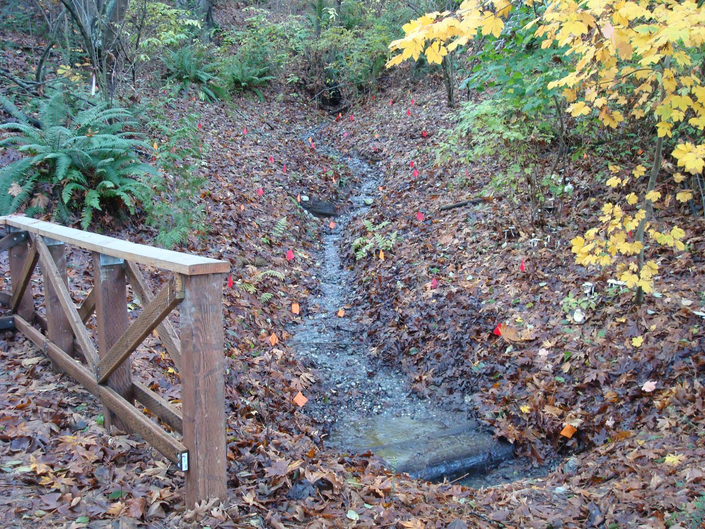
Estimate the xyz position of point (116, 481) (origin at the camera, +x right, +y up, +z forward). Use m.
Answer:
(-1.46, -1.34, 2.74)

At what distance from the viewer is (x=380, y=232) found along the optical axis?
8.78 metres

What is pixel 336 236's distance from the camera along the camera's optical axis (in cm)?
995

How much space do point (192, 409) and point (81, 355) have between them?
2.33 metres

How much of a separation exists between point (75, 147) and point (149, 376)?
367cm

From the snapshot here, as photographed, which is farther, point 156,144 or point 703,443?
point 156,144

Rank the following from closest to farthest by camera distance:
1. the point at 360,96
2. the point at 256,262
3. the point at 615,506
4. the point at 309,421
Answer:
the point at 615,506 → the point at 309,421 → the point at 256,262 → the point at 360,96

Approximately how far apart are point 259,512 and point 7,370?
2.72 metres

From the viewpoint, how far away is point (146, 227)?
651 centimetres

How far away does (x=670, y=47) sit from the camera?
2.88 metres

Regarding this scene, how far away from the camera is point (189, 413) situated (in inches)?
94.6

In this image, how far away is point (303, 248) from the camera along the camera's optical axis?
9.13 metres

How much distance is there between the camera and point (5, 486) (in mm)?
2520

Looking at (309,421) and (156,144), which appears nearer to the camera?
(309,421)

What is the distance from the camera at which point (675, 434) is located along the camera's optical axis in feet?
11.7

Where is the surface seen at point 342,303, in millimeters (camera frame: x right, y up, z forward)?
(-162, -662, 7426)

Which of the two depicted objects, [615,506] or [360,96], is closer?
[615,506]

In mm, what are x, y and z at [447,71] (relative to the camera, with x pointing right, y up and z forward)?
(2601, 5293, 12164)

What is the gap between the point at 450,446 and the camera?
4422 millimetres

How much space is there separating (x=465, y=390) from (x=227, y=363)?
2748 millimetres

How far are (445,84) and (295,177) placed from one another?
5218mm

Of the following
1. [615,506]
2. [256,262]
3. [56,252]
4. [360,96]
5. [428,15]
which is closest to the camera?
[428,15]

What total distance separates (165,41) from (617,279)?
1247cm
